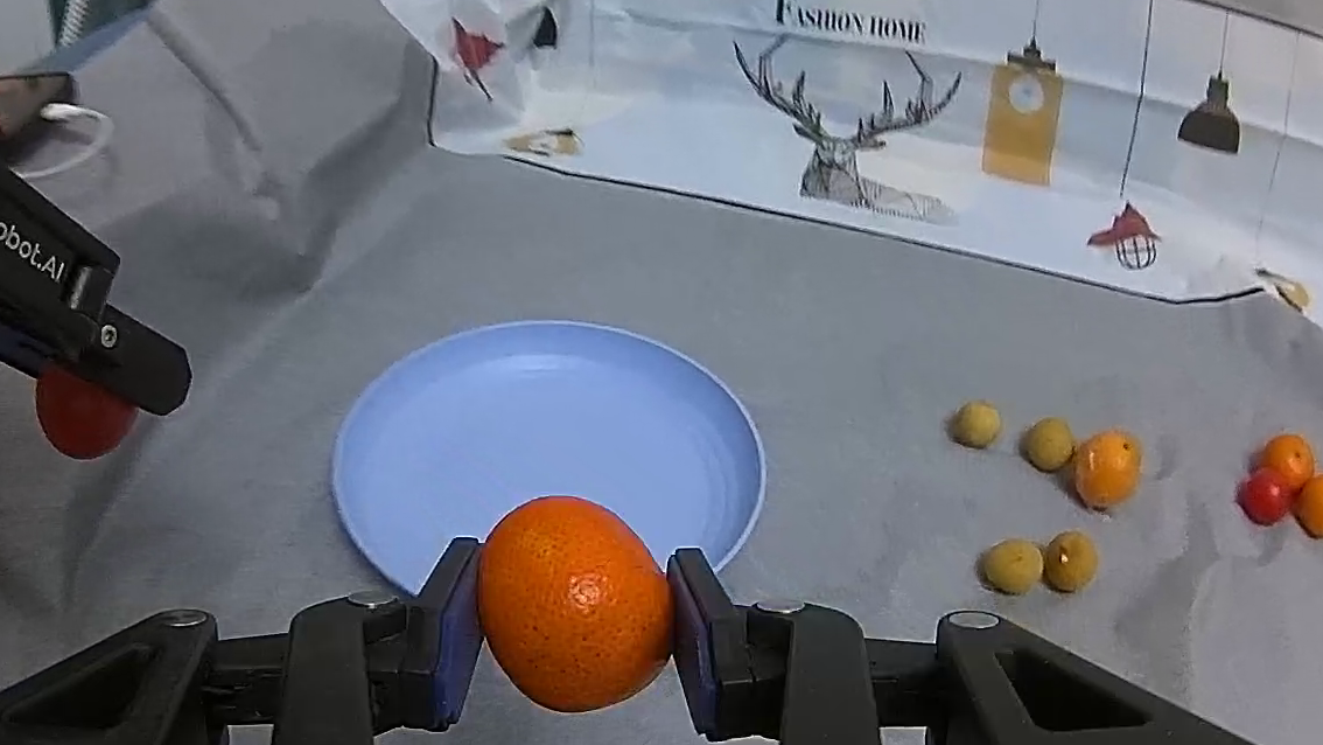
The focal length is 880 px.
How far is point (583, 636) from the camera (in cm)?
11.4
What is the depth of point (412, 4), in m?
0.599
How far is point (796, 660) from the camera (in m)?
0.084
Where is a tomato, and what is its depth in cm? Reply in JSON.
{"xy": [86, 418], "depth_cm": 19.1}
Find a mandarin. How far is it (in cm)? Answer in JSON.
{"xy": [576, 605], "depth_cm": 11.5}
